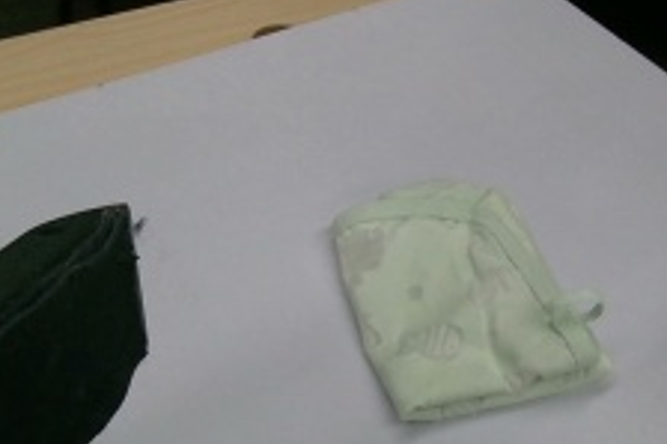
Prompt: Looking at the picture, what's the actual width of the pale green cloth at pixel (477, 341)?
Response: 0.10 m

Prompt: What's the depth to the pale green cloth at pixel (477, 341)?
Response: 0.32 m

